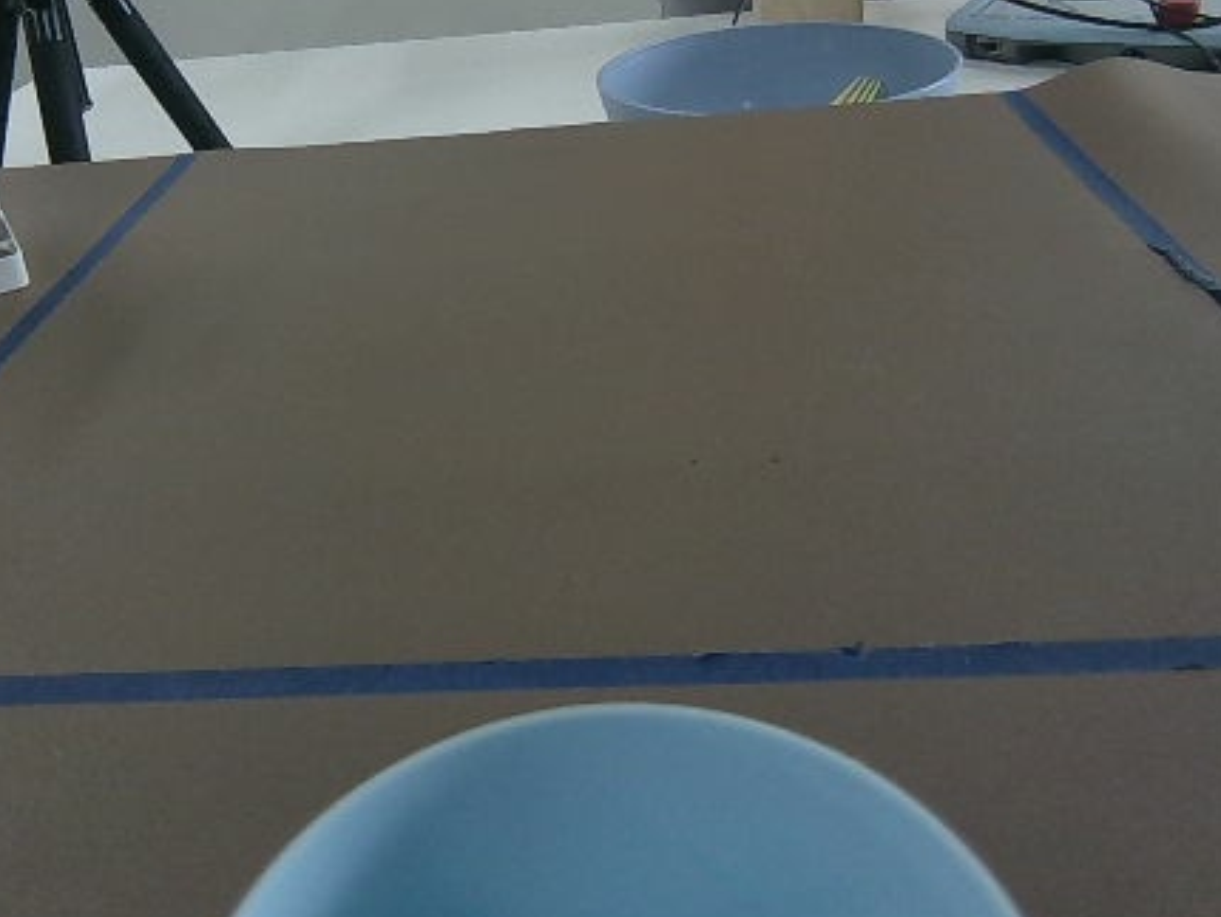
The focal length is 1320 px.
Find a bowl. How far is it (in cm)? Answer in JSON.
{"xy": [773, 66], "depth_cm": 80.8}
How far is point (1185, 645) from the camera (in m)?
0.270
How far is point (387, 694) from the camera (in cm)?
28.2
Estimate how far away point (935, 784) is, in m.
0.244
